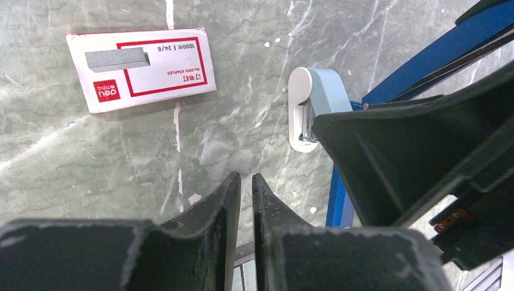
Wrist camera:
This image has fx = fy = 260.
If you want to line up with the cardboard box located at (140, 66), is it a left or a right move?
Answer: left
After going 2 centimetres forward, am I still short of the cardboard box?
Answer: yes
